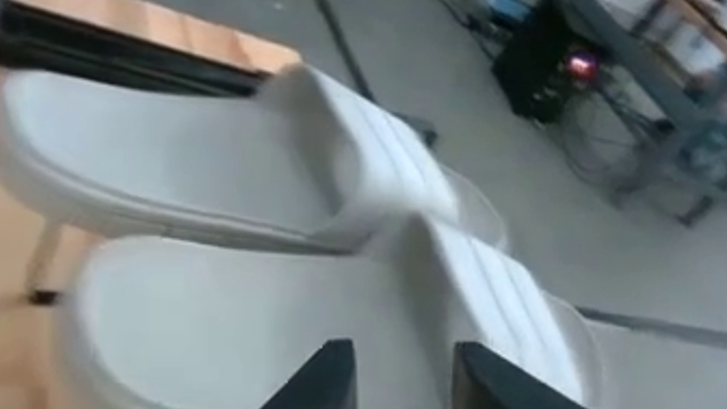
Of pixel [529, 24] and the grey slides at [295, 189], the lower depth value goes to the grey slides at [295, 189].
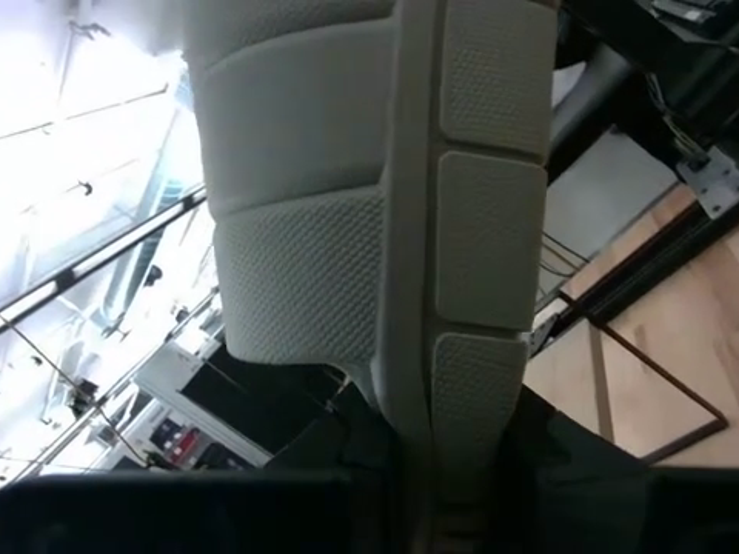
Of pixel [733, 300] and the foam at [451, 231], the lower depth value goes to the foam at [451, 231].
